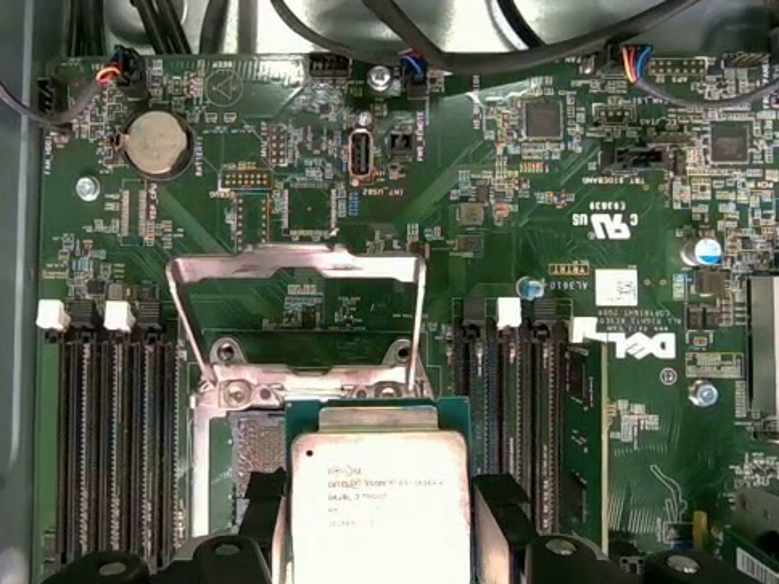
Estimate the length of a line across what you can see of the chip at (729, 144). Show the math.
Physical span: about 1.3 cm
Endpoints: (729, 123), (729, 163)
Span in pixels = 163 - 123 = 40 px
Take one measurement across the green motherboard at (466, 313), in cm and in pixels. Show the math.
Physical span: about 21.2 cm
Endpoints: (64, 315), (751, 313)
Span in pixels = sqrt((751 - 64)^2 + (315 - 313)^2) = 687 px
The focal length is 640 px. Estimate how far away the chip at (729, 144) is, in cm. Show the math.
Distance = focal length * physical span / span in pixels = 640 * 1.3 / 40 = 20.8 cm
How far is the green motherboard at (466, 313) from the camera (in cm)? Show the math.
Distance = focal length * physical span / span in pixels = 640 * 21.2 / 687 = 19.7 cm
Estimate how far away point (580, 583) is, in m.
0.095
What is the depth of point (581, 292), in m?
0.199
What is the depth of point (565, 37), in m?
0.215
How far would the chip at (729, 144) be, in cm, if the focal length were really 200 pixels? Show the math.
Distance = focal length * physical span / span in pixels = 200 * 1.3 / 40 = 6.5 cm
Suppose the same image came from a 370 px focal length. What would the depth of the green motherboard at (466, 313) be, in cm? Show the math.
Distance = focal length * physical span / span in pixels = 370 * 21.2 / 687 = 11.4 cm
